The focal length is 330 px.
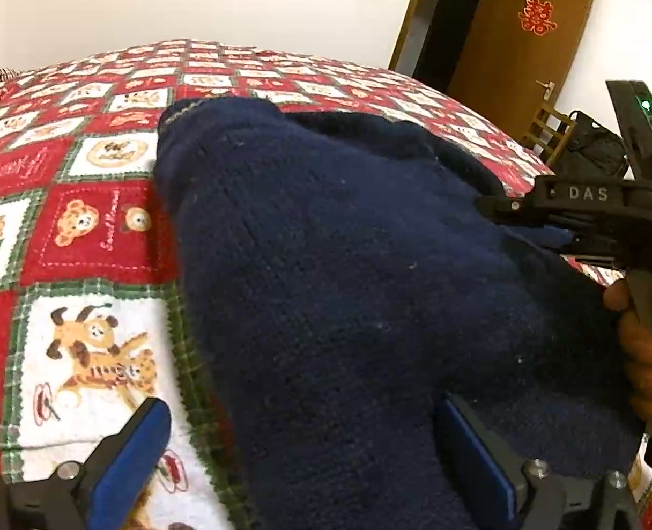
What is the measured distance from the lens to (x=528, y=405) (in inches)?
4.07

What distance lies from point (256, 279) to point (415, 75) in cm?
426.9

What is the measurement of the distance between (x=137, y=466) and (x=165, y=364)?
0.05 metres

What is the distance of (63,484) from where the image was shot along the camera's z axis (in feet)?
0.15

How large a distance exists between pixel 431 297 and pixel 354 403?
1.87 inches

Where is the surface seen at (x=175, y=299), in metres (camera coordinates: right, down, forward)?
(-0.069, 0.015, 0.140)

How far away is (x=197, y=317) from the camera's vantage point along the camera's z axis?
98 mm

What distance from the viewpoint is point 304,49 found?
66.40 inches

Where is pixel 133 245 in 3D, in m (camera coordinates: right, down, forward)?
(-0.102, -0.013, 0.153)

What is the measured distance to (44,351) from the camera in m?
0.09

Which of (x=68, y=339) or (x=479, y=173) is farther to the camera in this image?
(x=479, y=173)

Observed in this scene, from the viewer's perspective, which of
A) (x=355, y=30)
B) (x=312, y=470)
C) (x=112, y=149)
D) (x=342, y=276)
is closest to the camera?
(x=312, y=470)

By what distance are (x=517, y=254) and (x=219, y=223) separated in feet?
0.46

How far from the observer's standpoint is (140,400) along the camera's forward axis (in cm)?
9.8

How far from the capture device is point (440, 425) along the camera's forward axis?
9.1 centimetres

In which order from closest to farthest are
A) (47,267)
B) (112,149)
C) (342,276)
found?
(342,276) < (47,267) < (112,149)

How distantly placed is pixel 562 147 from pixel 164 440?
2.33 metres

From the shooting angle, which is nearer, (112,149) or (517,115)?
(112,149)

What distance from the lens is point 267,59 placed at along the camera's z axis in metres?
0.74

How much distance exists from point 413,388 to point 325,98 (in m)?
0.47

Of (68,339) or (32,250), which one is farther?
(32,250)

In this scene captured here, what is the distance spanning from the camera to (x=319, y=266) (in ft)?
0.33

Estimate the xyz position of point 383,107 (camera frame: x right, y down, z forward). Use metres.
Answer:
(0.102, -0.274, 0.518)
